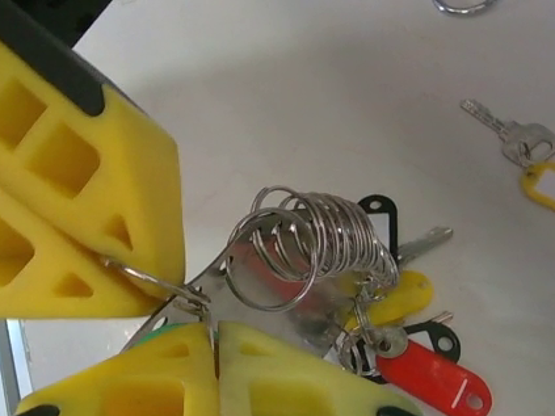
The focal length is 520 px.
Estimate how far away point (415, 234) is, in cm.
26.2
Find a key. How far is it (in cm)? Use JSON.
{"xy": [530, 145], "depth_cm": 26.2}
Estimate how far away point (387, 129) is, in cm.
29.5
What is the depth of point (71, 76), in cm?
8.9
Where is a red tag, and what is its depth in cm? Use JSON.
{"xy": [428, 375], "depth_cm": 22.3}
